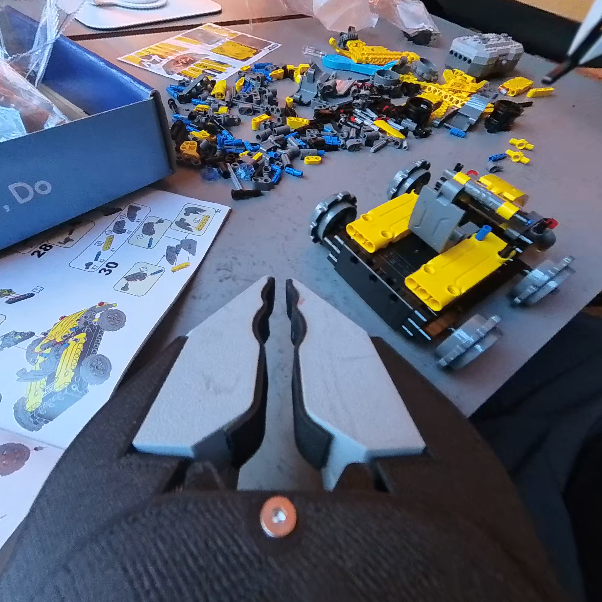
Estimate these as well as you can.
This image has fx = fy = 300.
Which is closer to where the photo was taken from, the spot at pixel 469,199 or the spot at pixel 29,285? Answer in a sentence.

Of the spot at pixel 469,199 and the spot at pixel 29,285, the one in front from the camera's view is the spot at pixel 29,285.

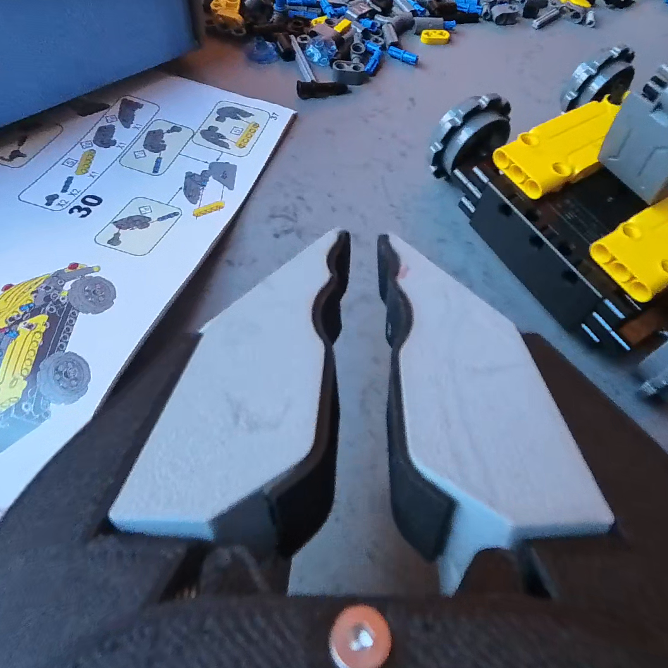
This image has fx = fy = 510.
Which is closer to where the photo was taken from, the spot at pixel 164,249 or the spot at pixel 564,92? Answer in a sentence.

Of the spot at pixel 164,249 and the spot at pixel 564,92, the one in front from the camera's view is the spot at pixel 164,249.

